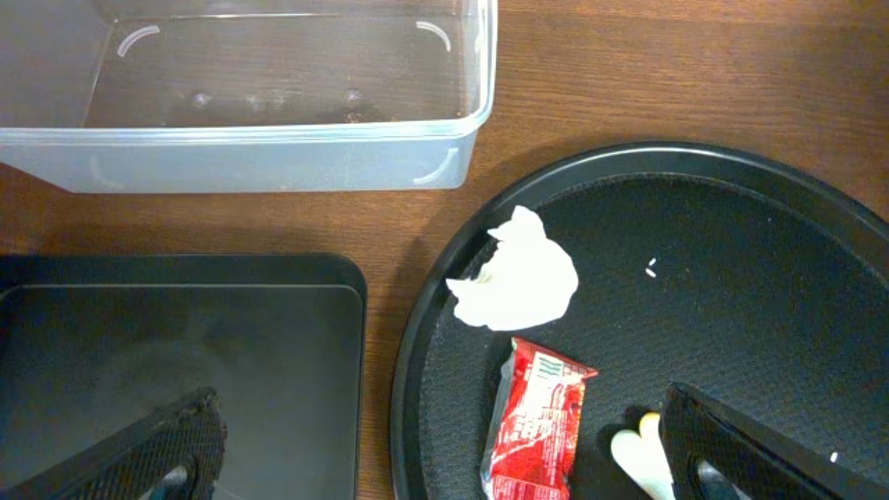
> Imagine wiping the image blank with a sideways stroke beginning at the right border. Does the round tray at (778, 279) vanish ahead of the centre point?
yes
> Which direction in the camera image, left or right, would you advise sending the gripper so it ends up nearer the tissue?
right
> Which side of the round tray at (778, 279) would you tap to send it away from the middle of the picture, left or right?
left
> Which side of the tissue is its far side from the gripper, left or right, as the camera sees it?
right
